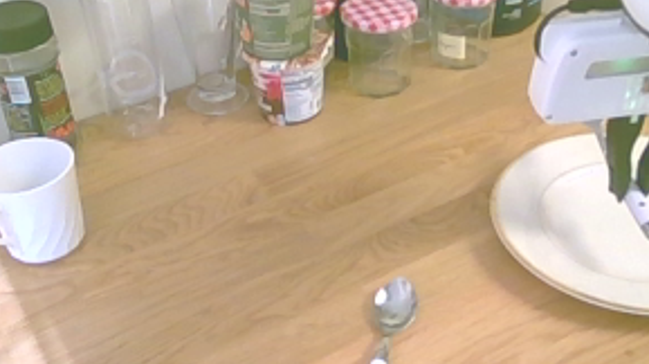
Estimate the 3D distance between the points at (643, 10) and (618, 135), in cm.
22.0
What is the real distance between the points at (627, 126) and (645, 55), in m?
0.067
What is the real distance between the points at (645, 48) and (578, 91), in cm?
5.5
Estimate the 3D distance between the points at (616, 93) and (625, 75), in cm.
1.6
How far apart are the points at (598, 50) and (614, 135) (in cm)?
10.7
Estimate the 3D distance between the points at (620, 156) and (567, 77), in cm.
10.6
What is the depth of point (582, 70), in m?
0.632
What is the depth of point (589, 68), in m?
0.635
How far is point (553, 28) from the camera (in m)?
0.622
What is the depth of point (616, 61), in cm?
63.5
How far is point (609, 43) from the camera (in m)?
0.621
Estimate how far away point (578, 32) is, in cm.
61.7
